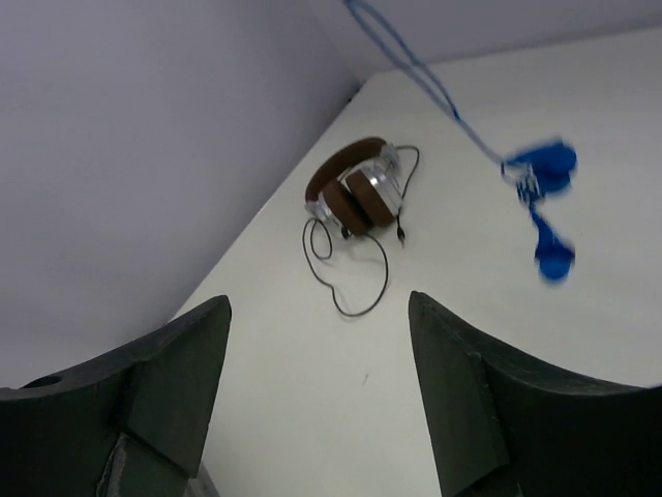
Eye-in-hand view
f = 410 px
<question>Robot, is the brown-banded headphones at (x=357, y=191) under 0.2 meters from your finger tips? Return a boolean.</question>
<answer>false</answer>
